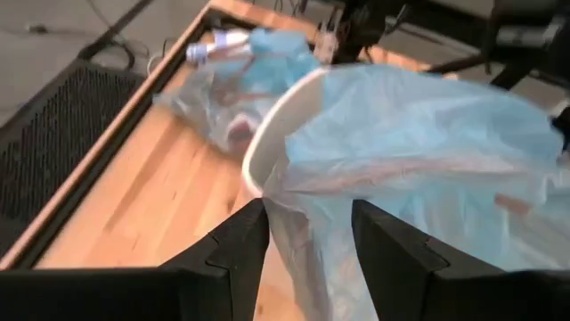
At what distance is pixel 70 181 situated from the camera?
1.542ft

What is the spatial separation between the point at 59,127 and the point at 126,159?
1.456ft

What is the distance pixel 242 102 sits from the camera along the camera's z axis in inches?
20.07

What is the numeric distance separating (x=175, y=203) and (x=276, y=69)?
306 mm

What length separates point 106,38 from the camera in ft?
5.99

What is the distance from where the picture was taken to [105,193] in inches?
18.87

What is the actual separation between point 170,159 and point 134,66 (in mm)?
1532

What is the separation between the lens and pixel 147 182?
19.83 inches

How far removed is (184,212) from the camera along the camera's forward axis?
0.49 m

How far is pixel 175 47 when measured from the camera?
2.251 ft

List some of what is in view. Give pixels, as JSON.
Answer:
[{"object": "bag", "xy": [311, 241]}]

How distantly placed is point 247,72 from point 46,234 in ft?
1.39

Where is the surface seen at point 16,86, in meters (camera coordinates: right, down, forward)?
(-1.440, -0.406, 1.520)

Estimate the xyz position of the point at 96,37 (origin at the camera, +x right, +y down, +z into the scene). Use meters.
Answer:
(-1.226, -0.812, 1.836)

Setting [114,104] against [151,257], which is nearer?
[151,257]

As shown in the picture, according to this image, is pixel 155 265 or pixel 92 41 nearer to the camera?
pixel 155 265

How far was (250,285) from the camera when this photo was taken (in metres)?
0.08

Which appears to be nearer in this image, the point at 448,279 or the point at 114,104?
the point at 448,279
